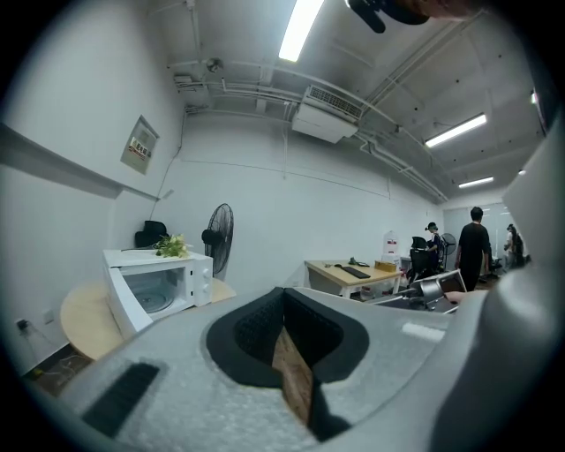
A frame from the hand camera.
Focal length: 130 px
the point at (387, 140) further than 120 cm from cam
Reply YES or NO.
YES
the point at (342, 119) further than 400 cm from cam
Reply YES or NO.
NO
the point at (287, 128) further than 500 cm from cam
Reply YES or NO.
NO
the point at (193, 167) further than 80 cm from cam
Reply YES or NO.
YES
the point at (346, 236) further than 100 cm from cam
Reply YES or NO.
YES
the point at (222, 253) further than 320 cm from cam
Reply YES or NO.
NO
